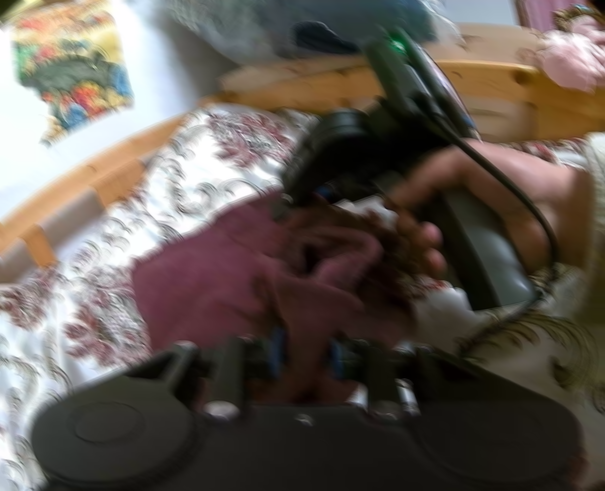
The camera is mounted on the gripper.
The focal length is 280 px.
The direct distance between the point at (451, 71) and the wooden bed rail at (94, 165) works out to sixty-four centimetres.
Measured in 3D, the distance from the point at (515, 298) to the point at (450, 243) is five centimetres.
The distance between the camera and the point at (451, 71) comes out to thirty centimetres.
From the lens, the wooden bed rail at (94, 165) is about forty-one centimetres away.
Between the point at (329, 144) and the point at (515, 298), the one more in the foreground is the point at (515, 298).
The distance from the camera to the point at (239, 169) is forty centimetres.
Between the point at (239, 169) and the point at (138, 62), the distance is forty-five centimetres.
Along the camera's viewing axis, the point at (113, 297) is twenty-nine centimetres out.
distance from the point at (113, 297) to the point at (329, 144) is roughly thirty-one centimetres
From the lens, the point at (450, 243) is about fourteen centimetres away.
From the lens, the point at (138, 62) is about forty-five centimetres away.
